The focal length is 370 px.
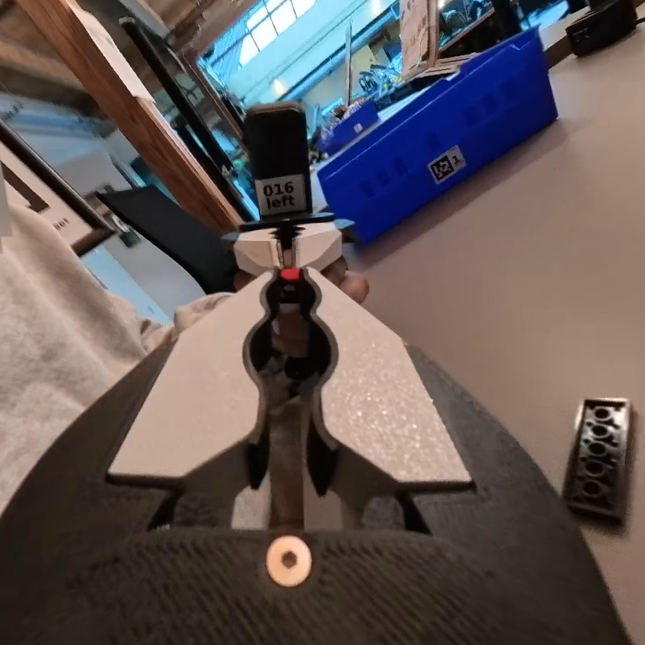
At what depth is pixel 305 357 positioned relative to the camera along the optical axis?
28.6 centimetres

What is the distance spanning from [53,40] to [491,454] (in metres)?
2.27

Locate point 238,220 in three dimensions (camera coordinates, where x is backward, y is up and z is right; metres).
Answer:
(-1.966, 0.559, -0.467)

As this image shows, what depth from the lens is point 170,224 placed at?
122.1 centimetres

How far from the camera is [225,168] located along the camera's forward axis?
726 millimetres

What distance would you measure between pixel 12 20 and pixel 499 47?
4997mm

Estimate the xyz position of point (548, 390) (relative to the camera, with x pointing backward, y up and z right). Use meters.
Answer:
(-0.184, -0.031, 0.102)

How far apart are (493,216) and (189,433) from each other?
357mm

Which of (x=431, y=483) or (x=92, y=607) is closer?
(x=92, y=607)

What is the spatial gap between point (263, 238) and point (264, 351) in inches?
4.00

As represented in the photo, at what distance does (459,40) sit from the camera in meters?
3.70

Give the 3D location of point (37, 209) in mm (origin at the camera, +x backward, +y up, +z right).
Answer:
(-550, 181, -461)

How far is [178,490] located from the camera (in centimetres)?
6.2

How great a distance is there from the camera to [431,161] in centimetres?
46.0

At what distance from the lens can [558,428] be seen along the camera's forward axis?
168 mm

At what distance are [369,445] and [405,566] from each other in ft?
0.07

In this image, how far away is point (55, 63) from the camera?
4.07m

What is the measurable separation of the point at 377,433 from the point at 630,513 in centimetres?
11.3

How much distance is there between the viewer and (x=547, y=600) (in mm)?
55
